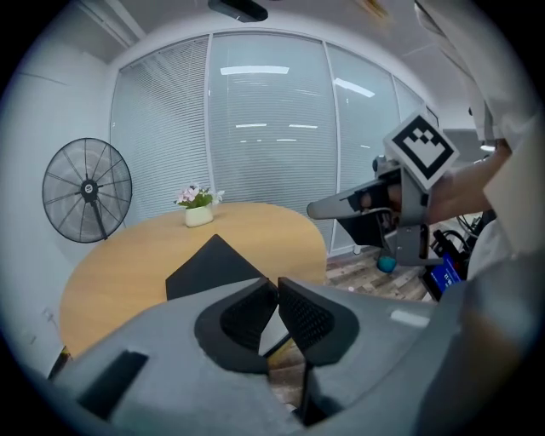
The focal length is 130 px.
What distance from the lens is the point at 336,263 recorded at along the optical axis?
1.263 meters

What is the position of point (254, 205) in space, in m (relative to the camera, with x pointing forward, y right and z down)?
(0.779, -0.111, -0.042)

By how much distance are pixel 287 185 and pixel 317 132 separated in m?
0.537

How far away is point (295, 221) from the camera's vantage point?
0.495 metres

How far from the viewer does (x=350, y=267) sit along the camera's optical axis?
1.172 meters

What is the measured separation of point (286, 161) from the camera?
1003mm

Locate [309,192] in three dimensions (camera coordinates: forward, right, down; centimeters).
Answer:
(111.7, 33.2, -17.5)

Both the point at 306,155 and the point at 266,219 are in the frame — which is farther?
the point at 306,155

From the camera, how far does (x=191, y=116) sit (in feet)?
2.491

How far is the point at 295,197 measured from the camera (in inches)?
43.58

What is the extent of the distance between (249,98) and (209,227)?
101.3 cm

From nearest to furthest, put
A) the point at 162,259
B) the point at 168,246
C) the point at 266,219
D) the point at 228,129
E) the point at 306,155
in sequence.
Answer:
the point at 162,259 < the point at 168,246 < the point at 266,219 < the point at 228,129 < the point at 306,155

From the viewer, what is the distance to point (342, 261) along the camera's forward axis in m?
1.293

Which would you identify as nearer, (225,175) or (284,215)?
(284,215)

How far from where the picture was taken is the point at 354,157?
109.1cm

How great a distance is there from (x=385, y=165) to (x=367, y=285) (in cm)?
131.4

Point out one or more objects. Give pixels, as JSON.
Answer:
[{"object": "standing fan", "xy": [88, 190]}, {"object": "notebook", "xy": [214, 268]}]

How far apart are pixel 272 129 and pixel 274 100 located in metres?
0.249
